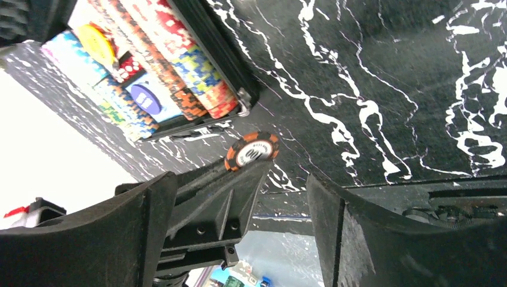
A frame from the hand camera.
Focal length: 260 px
What's the distance to the orange-and-black striped poker chip from the camera position? Tell me briefly. -> It's roughly 17.8 centimeters from the lens.
how far left or right do the fingers have to go to be in line with the orange-and-black striped poker chip
Tell me briefly. -> Best guess: 1.1 centimeters right.
Guess how far the yellow BIG BLIND button is from the lens. Tell me briefly. -> I'd estimate 29.8 centimeters.
